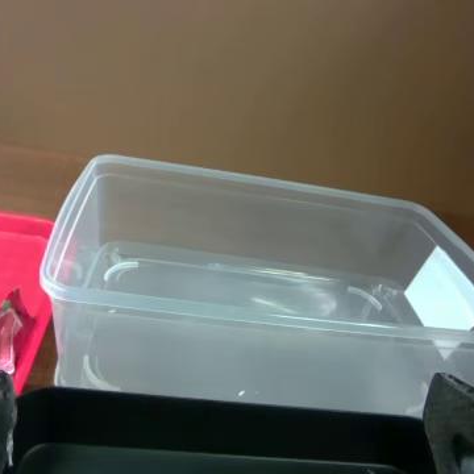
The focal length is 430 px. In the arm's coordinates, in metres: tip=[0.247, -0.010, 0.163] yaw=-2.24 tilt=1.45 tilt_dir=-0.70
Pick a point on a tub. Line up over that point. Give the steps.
Tub: pixel (290, 283)
Going straight down, the gripper lands: below the picture
Offset right in the picture: about 0.105 m
Offset up in the picture: about 0.275 m
Picture right, in the arm's axes = (cos(yaw), sin(yaw)) = (cos(-2.24), sin(-2.24)) = (-0.620, -0.784)
Picture up, in the arm's axes = (-sin(yaw), cos(yaw)) = (0.784, -0.620)
Move = offset right * picture right + offset up * picture up = 0.105 * (-0.620, -0.784) + 0.275 * (0.784, -0.620) = (0.151, -0.253) m
Goal = tip + move = (0.247, -0.010) + (0.151, -0.253) = (0.398, -0.263) m
Length of the move = sqrt(0.151^2 + (-0.253)^2) = 0.295 m
Lined up before moving (within 0.02 m)? 0.295 >= 0.02, so no
